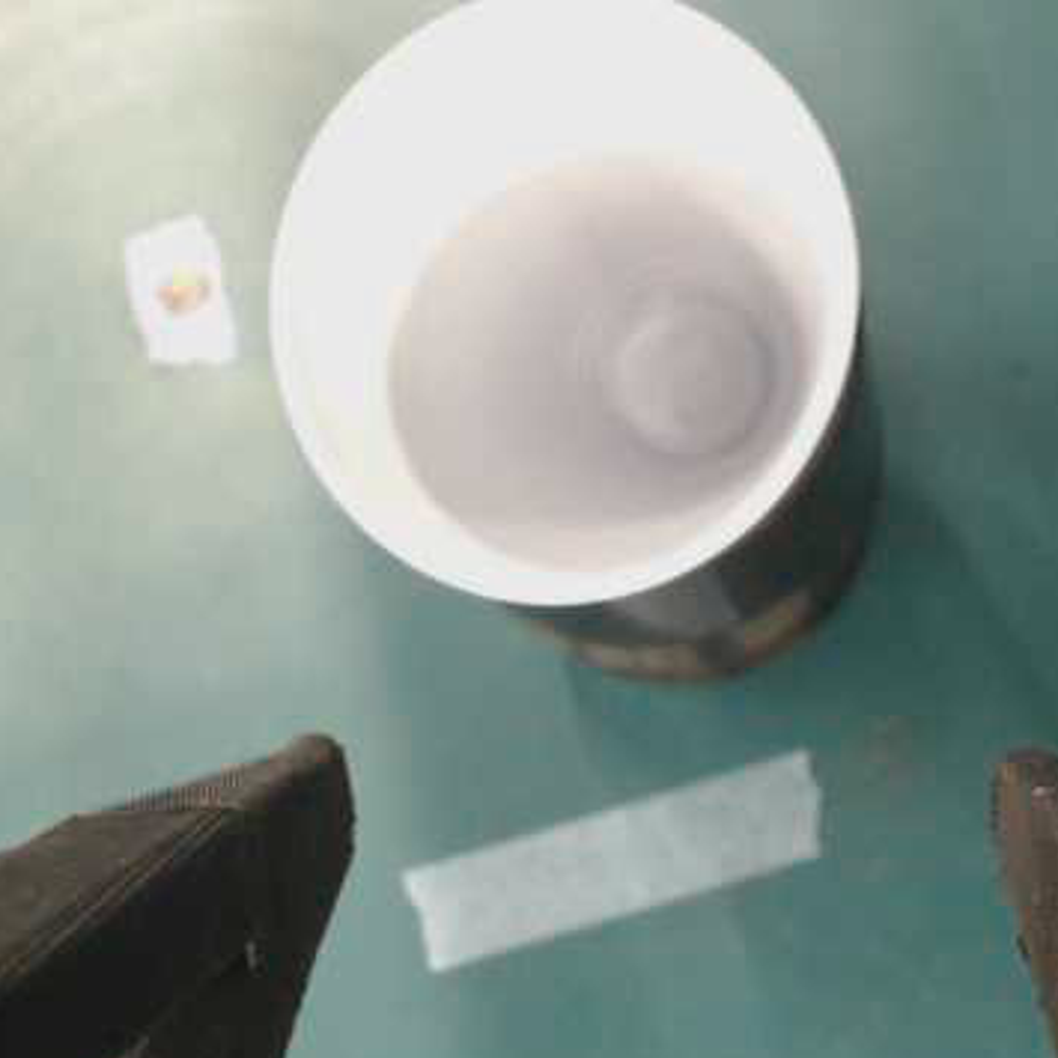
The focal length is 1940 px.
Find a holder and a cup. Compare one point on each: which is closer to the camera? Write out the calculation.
Holder: pixel (746, 600), depth ≈ 28.3 cm
Cup: pixel (564, 302), depth ≈ 31.3 cm
Comparison: 28.3 < 31.3
Answer: holder
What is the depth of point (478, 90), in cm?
26.5
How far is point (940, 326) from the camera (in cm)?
33.7
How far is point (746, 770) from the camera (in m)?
0.33
